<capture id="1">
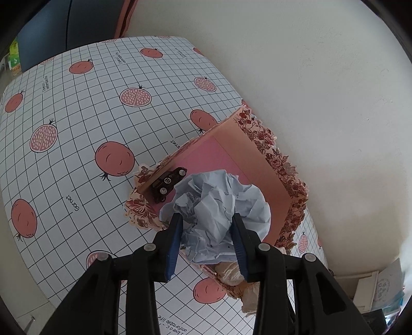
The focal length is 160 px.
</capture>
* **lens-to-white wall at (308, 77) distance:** 0.33 m
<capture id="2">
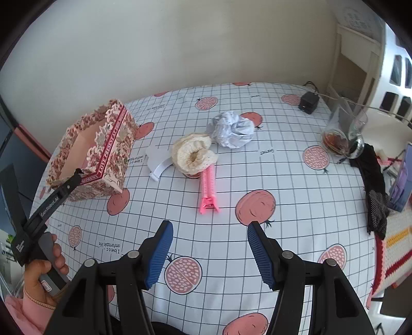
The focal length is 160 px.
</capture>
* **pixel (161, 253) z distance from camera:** 0.09 m
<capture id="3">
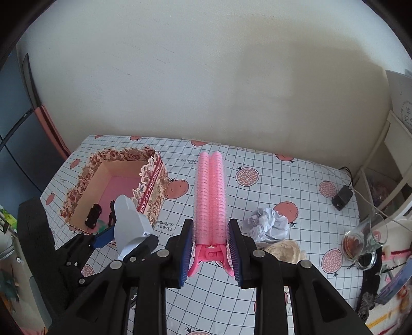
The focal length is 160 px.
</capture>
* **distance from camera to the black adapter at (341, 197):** 0.31 m
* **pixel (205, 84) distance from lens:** 0.43 m
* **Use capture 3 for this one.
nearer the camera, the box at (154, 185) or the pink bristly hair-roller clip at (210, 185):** The pink bristly hair-roller clip
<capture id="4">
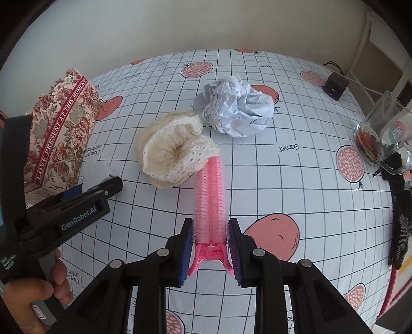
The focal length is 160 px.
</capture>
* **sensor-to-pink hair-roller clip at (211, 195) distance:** 0.12 m
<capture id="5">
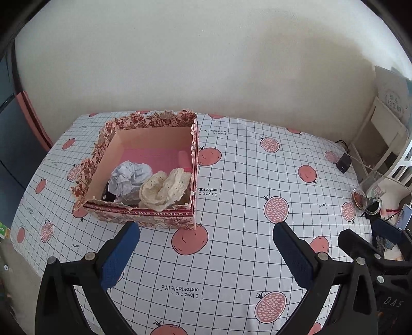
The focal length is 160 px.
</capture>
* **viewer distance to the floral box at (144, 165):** 0.31 m
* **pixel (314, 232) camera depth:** 0.29 m
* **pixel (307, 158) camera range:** 0.42 m
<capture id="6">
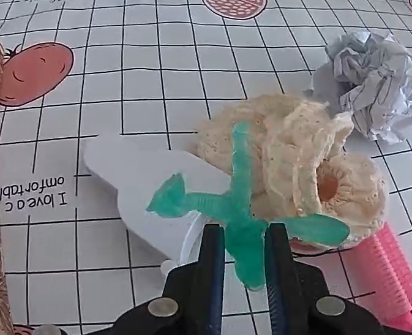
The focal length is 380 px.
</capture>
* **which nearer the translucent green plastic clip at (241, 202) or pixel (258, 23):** The translucent green plastic clip at (241, 202)
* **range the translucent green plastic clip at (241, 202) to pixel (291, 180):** 0.03 m
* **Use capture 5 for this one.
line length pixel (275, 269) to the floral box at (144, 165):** 0.34 m
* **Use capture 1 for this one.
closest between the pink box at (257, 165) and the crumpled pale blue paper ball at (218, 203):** The crumpled pale blue paper ball
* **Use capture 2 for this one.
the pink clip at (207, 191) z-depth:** 0.27 m
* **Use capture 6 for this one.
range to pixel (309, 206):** 0.16 m
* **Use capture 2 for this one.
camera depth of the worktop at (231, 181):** 0.29 m
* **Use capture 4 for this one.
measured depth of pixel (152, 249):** 0.16 m
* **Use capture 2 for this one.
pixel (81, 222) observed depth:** 0.31 m
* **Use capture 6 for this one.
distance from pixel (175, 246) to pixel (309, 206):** 0.07 m
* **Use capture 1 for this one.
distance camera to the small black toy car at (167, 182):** 0.24 m
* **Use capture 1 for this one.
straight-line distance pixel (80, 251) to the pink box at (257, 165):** 0.37 m
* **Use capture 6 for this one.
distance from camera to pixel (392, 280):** 0.17 m
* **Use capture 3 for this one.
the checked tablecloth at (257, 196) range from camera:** 0.39 m
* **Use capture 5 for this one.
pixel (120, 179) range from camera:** 0.25 m
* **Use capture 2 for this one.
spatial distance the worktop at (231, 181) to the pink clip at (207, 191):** 0.05 m
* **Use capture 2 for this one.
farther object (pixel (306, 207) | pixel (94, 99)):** Pixel (94, 99)
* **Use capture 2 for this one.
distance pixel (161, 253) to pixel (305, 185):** 0.28 m
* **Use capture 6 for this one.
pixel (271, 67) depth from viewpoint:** 0.29 m
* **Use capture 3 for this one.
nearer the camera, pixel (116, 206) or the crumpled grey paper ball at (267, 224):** Pixel (116, 206)
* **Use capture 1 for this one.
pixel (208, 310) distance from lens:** 0.22 m
